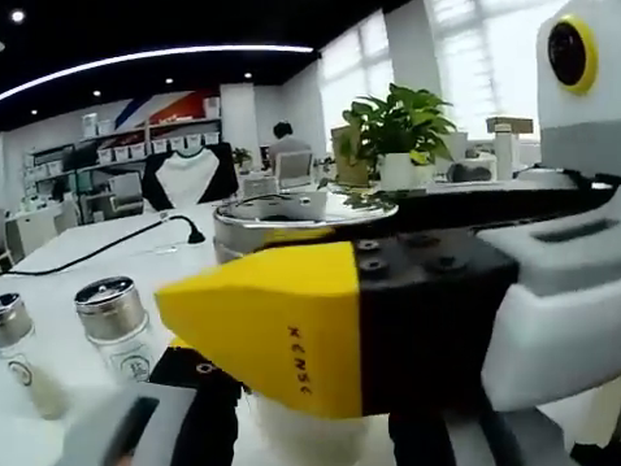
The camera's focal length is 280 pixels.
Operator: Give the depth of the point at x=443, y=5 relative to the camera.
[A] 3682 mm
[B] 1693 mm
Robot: B
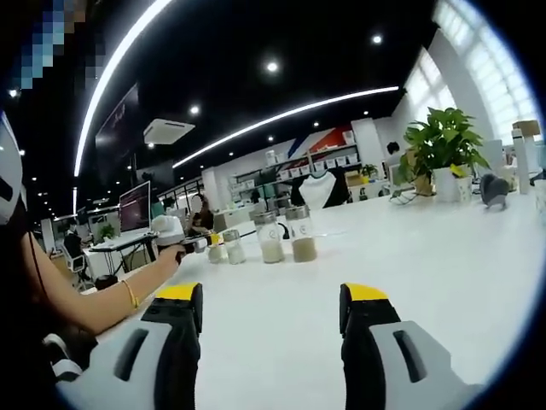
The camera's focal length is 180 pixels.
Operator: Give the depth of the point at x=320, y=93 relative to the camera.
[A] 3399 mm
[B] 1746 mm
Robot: A
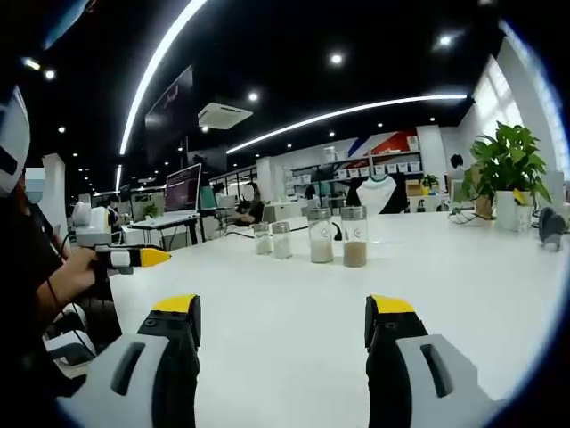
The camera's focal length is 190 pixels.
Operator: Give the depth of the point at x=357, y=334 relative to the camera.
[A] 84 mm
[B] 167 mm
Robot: B
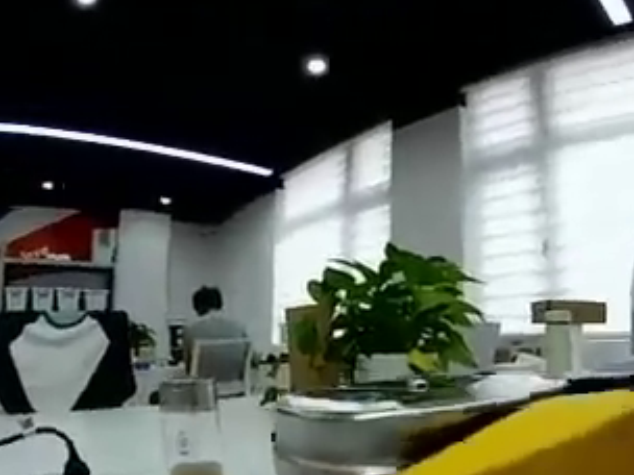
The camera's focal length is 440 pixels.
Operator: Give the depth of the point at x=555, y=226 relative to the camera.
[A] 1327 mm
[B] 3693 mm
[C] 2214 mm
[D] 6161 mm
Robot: C
